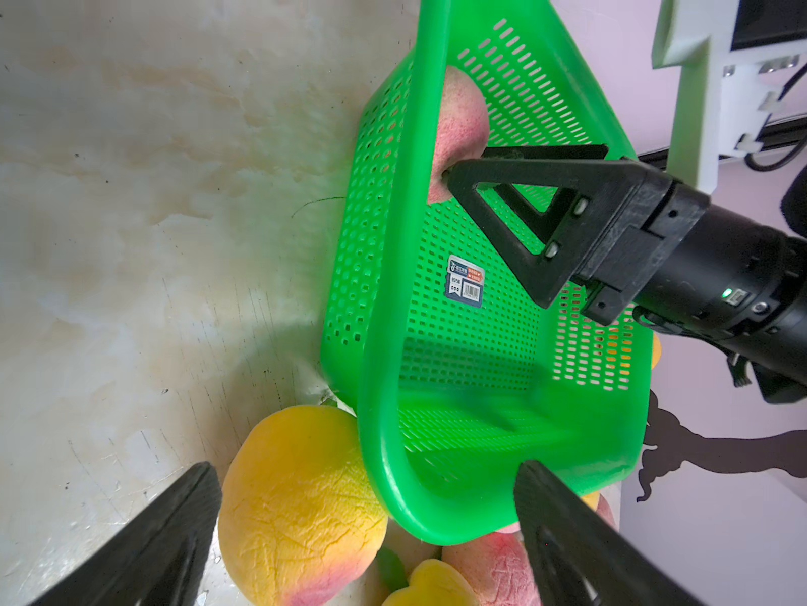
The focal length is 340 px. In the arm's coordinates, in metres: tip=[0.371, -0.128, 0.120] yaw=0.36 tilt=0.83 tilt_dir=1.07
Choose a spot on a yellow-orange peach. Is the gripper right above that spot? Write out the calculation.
Yellow-orange peach: at (299, 503)
Going straight down, the gripper lands at: (232, 401)
Gap right in the picture ≈ 0.004 m
Gap up in the picture ≈ -0.024 m
Picture right, in the arm's axes = (cos(yaw), sin(yaw)) = (cos(0.36), sin(0.36)) = (0.936, 0.352)
Picture up, in the arm's axes = (-sin(yaw), cos(yaw)) = (-0.352, 0.936)
Move = gap right · picture right + gap up · picture up = 0.004 · (0.936, 0.352) + (-0.024) · (-0.352, 0.936) = (0.012, -0.021) m
Target = tip + move = (0.371, -0.128) + (0.012, -0.021) = (0.383, -0.149) m
Length of the move = √(0.012² + (-0.021)²) = 0.024 m
Lined up (within 0.02 m)? 0.024 ≥ 0.02, so no
